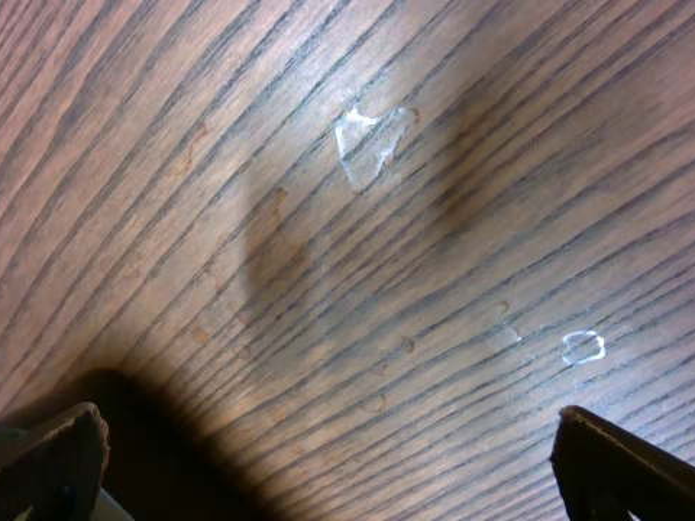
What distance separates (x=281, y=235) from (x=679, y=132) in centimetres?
11.2

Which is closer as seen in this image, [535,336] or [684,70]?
[684,70]

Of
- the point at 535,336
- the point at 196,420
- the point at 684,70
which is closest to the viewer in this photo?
the point at 684,70

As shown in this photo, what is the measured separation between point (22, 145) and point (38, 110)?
1.4 cm

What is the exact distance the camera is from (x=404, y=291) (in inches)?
5.83

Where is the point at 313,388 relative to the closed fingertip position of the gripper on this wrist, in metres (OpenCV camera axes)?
(-0.008, 0.010, 0.069)

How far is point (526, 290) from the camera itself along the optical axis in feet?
0.47

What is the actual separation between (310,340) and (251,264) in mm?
33

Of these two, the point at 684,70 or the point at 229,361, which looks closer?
the point at 684,70

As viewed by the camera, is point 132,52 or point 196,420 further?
point 196,420

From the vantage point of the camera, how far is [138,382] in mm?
174

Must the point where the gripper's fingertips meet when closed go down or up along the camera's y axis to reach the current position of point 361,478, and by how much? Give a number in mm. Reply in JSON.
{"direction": "down", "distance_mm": 46}

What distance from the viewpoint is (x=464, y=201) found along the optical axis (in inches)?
5.39

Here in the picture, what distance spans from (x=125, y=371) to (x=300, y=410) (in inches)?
2.69

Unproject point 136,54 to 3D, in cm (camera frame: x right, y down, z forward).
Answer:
(-6.3, -6.1, 13.6)

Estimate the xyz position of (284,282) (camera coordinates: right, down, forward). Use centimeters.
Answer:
(-2.1, 0.7, 15.3)

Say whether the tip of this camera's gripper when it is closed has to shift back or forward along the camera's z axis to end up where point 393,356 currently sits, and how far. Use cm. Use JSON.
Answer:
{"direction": "forward", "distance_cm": 6.1}

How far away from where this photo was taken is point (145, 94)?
139mm

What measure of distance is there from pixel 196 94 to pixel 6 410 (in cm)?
15.7

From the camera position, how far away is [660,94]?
0.400 ft

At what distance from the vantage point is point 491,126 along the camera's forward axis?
0.13m

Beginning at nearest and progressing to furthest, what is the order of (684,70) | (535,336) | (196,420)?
1. (684,70)
2. (535,336)
3. (196,420)

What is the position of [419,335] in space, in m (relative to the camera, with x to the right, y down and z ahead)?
(0.023, 0.024, 0.152)

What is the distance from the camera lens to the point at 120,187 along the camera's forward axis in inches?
5.90

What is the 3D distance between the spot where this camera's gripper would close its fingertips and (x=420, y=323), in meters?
0.06

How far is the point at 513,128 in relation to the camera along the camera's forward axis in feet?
0.42

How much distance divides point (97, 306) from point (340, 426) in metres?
0.10
